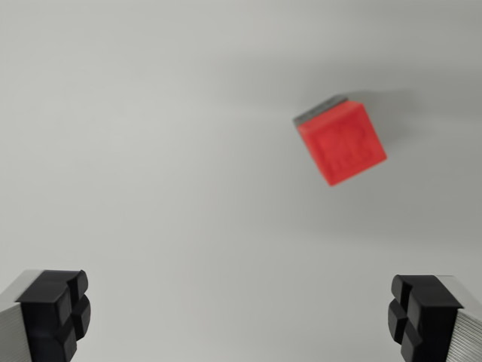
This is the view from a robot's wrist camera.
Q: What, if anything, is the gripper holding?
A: Nothing
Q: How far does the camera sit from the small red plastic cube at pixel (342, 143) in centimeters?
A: approximately 33 centimeters
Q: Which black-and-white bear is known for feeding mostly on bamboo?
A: The giant panda
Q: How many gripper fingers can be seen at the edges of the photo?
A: Two
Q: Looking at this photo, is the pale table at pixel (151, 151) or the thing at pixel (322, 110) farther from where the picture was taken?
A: the pale table
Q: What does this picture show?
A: A red block-like object with a grey part along one edge sits on a plain pale grey surface, with two black-tipped gripper fingers at the lower corners.
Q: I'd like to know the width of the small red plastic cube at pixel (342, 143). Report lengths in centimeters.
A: approximately 6 centimeters
